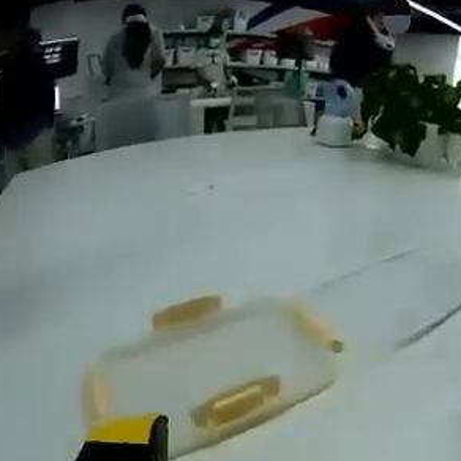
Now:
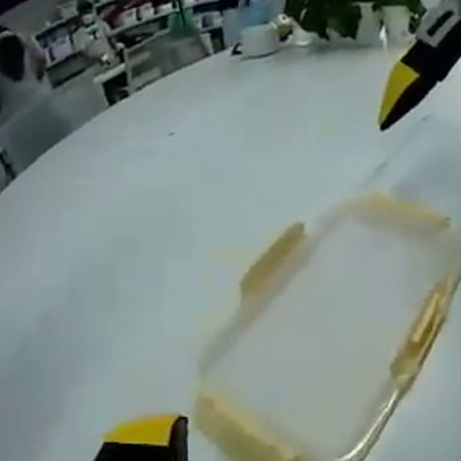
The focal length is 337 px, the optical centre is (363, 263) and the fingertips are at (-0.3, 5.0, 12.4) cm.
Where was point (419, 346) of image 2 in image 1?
[222, 415]
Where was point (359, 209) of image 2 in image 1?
[280, 308]
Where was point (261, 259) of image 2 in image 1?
[174, 307]
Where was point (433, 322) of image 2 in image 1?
[247, 406]
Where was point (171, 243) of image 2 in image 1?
[149, 271]
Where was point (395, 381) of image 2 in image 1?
[198, 430]
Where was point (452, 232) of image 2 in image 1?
[338, 356]
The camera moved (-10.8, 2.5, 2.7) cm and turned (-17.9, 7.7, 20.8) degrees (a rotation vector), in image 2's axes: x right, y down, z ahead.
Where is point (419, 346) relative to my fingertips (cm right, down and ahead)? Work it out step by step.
In image 1: (222, 415)
Lens distortion: large, but it mostly cancels out here
Corrected for the turn = (222, 415) rotated by (17.9, -7.7, -20.8) degrees = (228, 352)
Disparity in x = 228 - 419 = -191 px
Pixels from centre = 228 - 363 = -135 px
Depth = (focal length * move right - pixels from centre * move ahead) / disparity = (337 * (-10.8) - (-135) * 2.7) / (-191) = (-3639.6 - (-364.5)) / (-191) = -3275.1 / (-191) = 17.1 cm
Right of the camera: about 2.9 cm
Down from the camera: about 4.4 cm
Offset = (right, down, depth) - fingertips = (2.9, 4.4, 17.1) - (-0.3, 5.0, 12.4) = (3.2, -0.6, 4.7) cm
Is that point where the fingertips would close? no
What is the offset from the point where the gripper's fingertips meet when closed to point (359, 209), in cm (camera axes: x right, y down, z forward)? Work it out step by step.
In image 1: (280, 308)
Lens distortion: small
Corrected for the turn = (280, 308) rotated by (17.9, -7.7, -20.8) degrees = (235, 240)
Disparity in x = 235 - 359 = -124 px
Pixels from centre = 235 - 363 = -128 px
Depth = (focal length * move right - pixels from centre * move ahead) / disparity = (337 * (-10.8) - (-128) * 2.7) / (-124) = (-3639.6 - (-345.6)) / (-124) = -3294 / (-124) = 26.6 cm
Right of the camera = (x - centre x) * depth / focal length = (359 - 363) * 26.6 / 337 = -0.3 cm
Down from the camera = (y - centre y) * depth / focal length = (209 - 263) * 26.6 / 337 = -4.3 cm
Offset = (right, down, depth) - fingertips = (-0.3, -4.3, 26.6) - (-0.3, 5.0, 12.4) = (0.0, -9.3, 14.2) cm
Is that point where the fingertips would close? no
